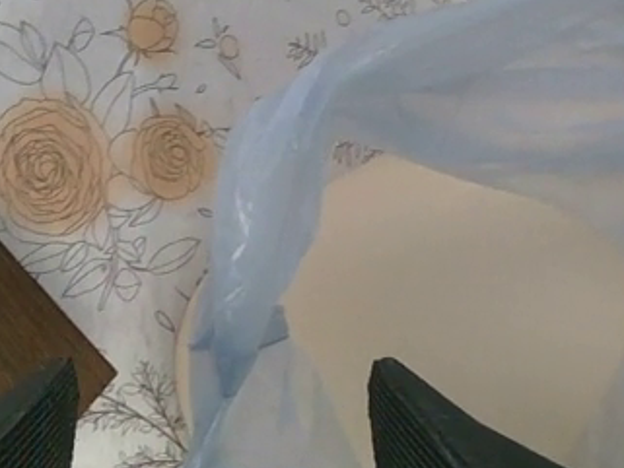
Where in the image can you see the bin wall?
[469,301]

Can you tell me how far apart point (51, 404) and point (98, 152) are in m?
0.132

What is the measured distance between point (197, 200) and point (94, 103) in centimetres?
4.6

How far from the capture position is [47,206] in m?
0.229

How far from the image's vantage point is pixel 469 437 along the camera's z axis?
0.104 metres

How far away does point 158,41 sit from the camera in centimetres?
25.5

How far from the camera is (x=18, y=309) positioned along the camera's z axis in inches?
8.18

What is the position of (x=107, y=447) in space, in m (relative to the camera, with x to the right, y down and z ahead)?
(-0.061, 0.063, 0.242)

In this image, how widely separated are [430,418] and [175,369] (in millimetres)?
159

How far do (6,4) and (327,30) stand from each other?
122 mm

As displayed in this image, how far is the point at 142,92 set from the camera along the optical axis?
9.89 inches

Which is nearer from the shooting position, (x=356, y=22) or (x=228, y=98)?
(x=228, y=98)

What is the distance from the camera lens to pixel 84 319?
23.7cm

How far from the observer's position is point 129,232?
9.73 inches

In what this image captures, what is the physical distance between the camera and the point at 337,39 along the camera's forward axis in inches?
12.12

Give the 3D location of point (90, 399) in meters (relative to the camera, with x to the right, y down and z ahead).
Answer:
(-0.060, 0.045, 0.222)
